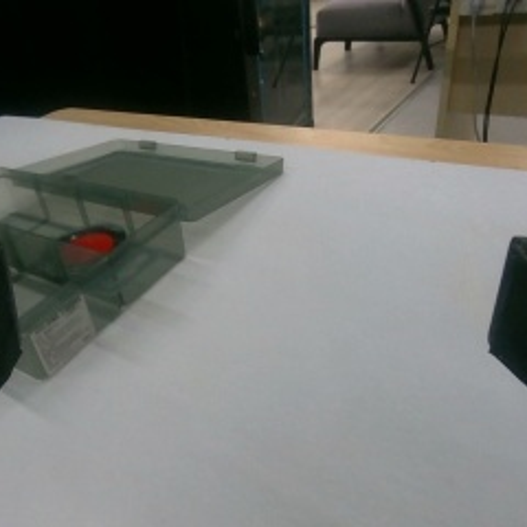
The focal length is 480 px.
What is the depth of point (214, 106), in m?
1.531
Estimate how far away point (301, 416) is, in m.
0.201
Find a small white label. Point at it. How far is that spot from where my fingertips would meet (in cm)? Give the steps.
Where the fingertips would meet: at (256, 291), depth ~ 11.2 cm
Small white label: at (66, 334), depth ~ 24.7 cm
Forward = object depth - fingertip depth = 24.7 - 11.2 = 13.5 cm
Right of the fingertips ~ -8.7 cm
Down from the fingertips ~ 3.1 cm
Distance = sqrt(forward**2 + right**2 + down**2) = sqrt(13.5**2 + (-8.7)**2 + 3.1**2) = 16.4 cm
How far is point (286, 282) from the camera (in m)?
0.284
